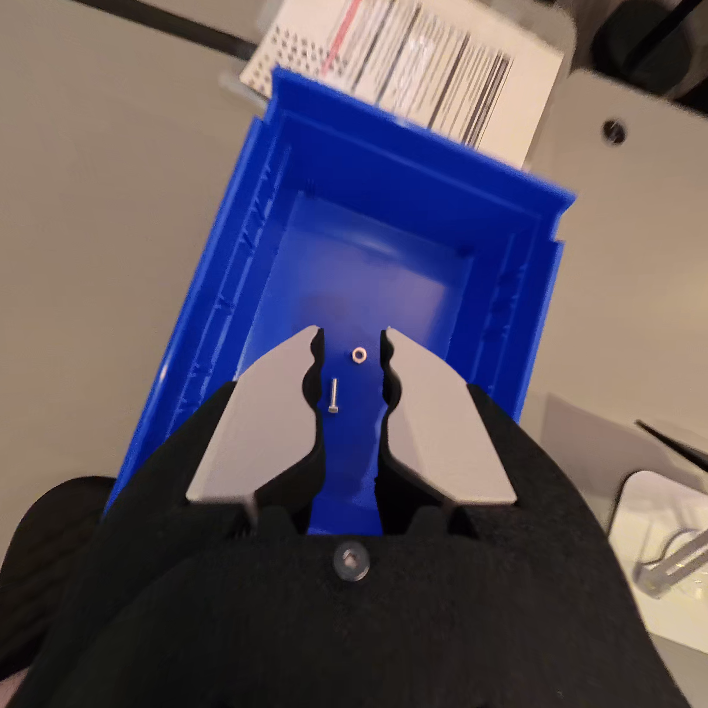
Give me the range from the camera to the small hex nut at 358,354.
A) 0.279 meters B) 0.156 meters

A

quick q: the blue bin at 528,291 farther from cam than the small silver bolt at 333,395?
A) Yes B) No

B

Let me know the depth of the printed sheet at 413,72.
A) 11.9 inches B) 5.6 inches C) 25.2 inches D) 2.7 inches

A

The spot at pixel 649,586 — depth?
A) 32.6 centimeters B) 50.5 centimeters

A

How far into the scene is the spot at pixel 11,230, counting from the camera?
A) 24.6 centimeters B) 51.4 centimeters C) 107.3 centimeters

A

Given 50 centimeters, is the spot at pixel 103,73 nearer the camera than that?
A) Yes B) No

A

